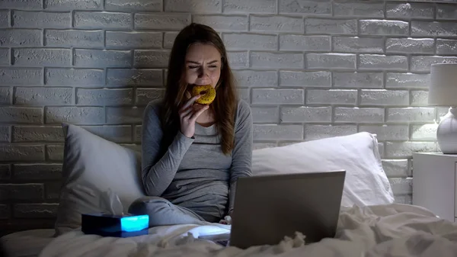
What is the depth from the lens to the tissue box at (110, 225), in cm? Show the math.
Opposite edges: (81, 225), (149, 226)
Physical span across the line of sight: about 20.0 cm
Apparent span = sqrt((149 - 81)^2 + (226 - 225)^2) = 68 px
Focal length: about 600 px
Depth = focal length * physical span / apparent span = 600 * 20.0 / 68 = 176.5 cm
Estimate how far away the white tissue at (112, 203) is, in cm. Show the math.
Opposite edges: (109, 188), (109, 214)
Physical span across the line of sight: about 10.1 cm
Apparent span = 214 - 188 = 26 px
Depth = focal length * physical span / apparent span = 600 * 10.1 / 26 = 233.1 cm
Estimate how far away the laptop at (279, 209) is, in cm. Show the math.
Opposite edges: (231, 215), (340, 209)
Physical span across the line of sight: about 27.5 cm
Apparent span = sqrt((340 - 231)^2 + (215 - 209)^2) = 109 px
Depth = focal length * physical span / apparent span = 600 * 27.5 / 109 = 151.4 cm
